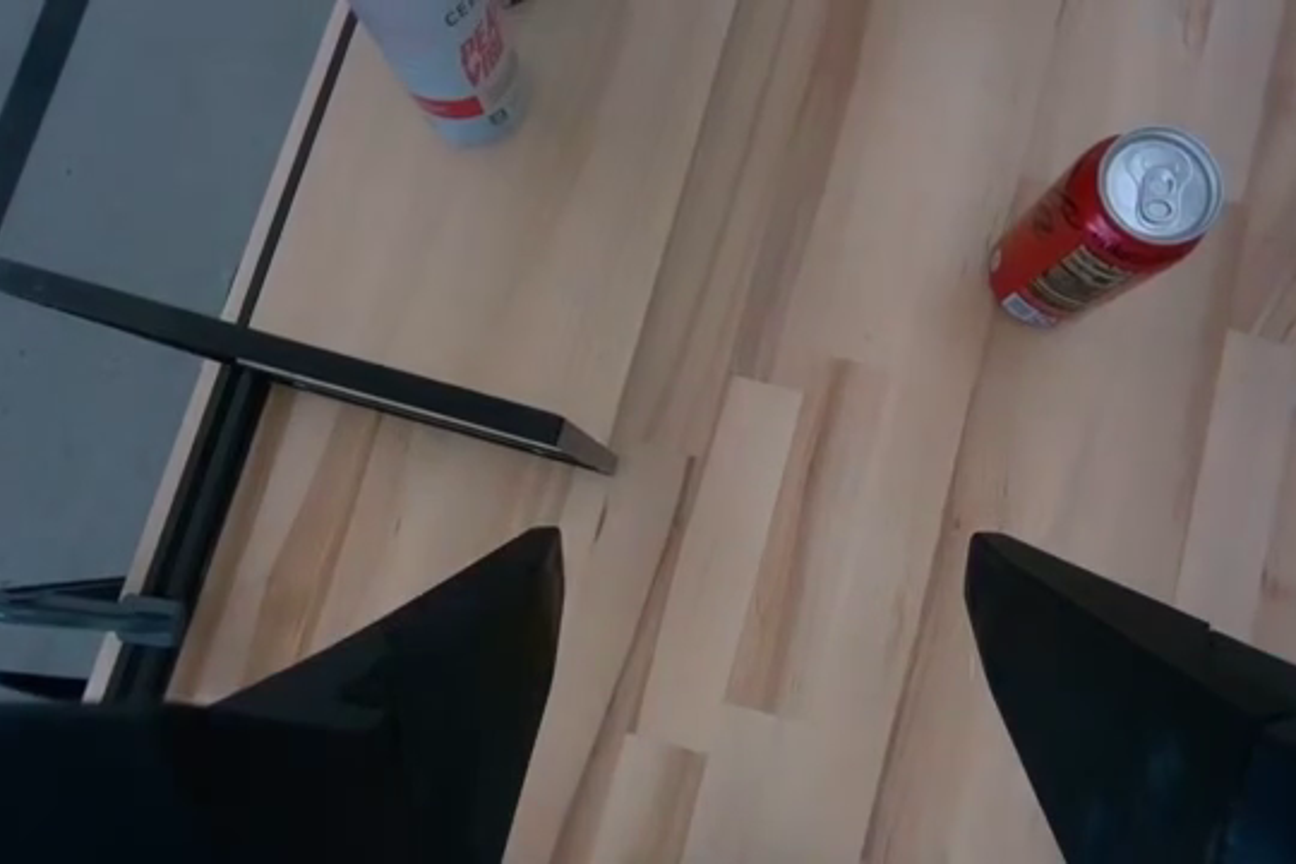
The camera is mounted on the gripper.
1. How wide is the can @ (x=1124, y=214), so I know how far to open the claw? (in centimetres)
6.1 centimetres
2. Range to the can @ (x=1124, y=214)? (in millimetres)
333 millimetres
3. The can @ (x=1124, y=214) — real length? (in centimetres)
12.4 centimetres
